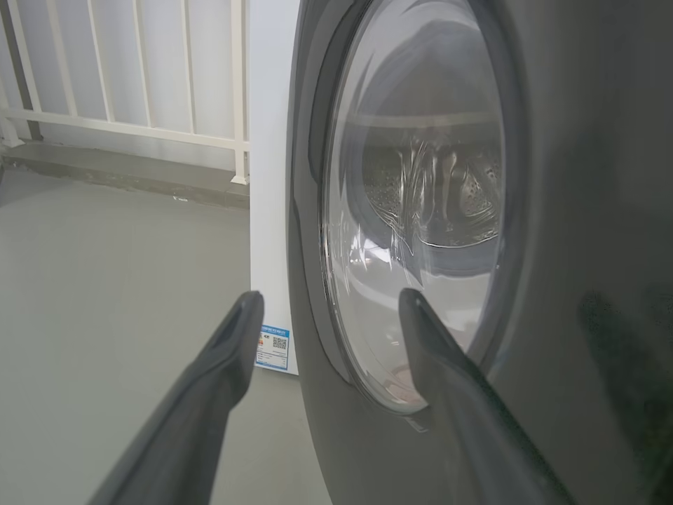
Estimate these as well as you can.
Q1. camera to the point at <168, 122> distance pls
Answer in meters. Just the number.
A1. 1.389

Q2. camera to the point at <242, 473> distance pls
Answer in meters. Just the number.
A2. 0.536

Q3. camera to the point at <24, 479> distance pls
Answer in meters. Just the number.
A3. 0.464

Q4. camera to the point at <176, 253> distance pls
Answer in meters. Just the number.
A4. 1.044

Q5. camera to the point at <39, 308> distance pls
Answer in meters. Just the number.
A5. 0.762

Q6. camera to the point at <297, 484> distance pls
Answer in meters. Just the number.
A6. 0.536

